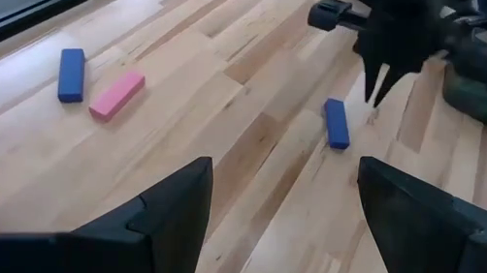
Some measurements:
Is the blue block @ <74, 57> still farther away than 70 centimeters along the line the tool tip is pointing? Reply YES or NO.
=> NO.
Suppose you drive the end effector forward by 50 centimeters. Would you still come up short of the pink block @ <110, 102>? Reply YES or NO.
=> NO.
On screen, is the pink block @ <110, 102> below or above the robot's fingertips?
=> In the frame, the pink block @ <110, 102> is above the robot's fingertips.
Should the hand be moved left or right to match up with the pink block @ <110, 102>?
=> The side of the gripper that the pink block @ <110, 102> is on is the left.
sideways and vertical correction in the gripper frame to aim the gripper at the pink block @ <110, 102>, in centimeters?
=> To center the pink block @ <110, 102> on the tool axis, the gripper moves 18.9 centimeters left and 5.3 centimeters down.
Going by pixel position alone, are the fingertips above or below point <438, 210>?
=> The fingertips appear above point <438, 210> in the image.
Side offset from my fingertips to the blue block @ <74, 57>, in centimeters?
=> The left/right displacement of the blue block @ <74, 57> relative to the tool tip is 24.5 centimeters left.
